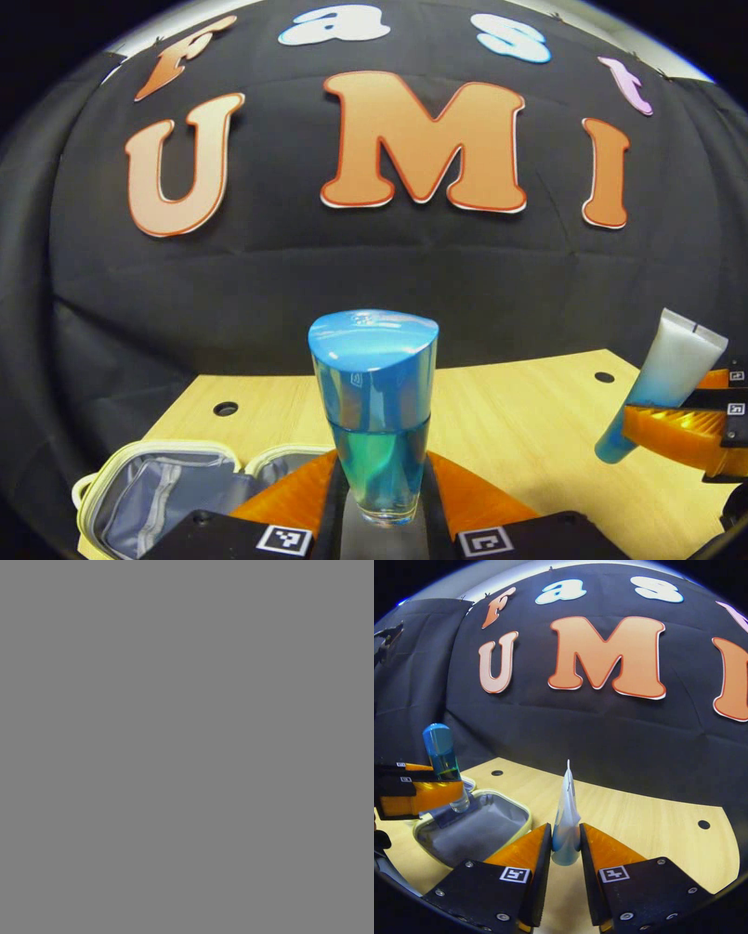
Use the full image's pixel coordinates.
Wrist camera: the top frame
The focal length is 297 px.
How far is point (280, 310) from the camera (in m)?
0.58
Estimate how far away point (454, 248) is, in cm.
55.4
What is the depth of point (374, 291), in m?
0.58
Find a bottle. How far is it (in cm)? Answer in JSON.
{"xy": [376, 416], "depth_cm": 8.6}
